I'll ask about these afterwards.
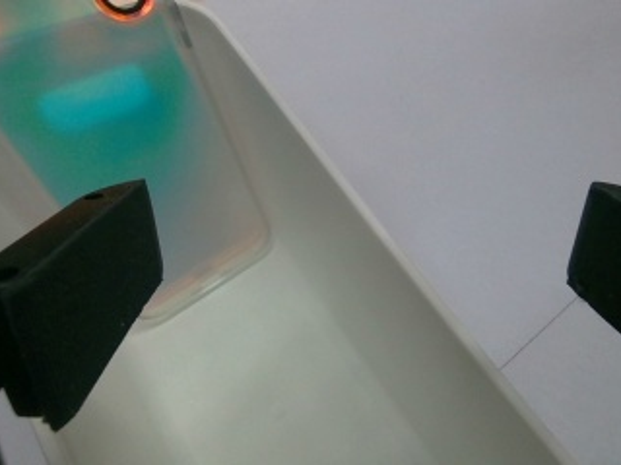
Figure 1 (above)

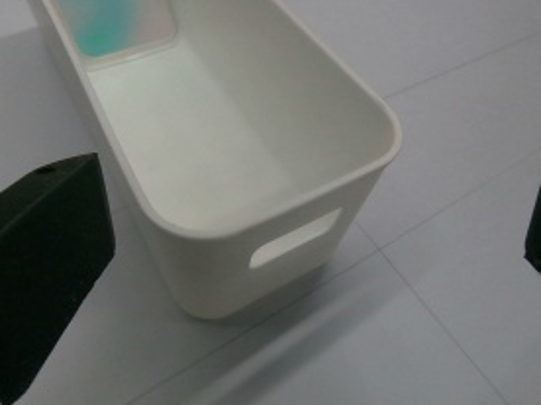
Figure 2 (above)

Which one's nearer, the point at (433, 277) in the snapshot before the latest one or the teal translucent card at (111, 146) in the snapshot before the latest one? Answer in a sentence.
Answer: The teal translucent card at (111, 146) in the snapshot before the latest one is nearer the lens.
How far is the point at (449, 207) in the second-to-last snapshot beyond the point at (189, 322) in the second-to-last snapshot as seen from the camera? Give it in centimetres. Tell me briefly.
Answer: Estimated 3.5 centimeters.
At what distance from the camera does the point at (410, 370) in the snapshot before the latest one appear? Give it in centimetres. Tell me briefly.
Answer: Close to 15.0 centimeters.
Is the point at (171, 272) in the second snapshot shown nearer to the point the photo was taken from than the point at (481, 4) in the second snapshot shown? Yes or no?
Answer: yes
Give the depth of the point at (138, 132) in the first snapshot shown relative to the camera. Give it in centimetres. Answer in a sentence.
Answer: I'd estimate 18.1 centimeters.
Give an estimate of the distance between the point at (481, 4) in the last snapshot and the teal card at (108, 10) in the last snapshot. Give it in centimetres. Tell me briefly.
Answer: About 32.7 centimeters apart.
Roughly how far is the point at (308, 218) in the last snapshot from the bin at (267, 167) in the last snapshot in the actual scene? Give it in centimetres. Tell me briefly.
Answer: Approximately 11.6 centimeters.
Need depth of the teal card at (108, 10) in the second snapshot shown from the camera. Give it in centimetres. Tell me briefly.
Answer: About 30.4 centimeters from the camera.
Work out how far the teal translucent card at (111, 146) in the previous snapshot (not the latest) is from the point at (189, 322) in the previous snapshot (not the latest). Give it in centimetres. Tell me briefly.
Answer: Roughly 8.4 centimeters.
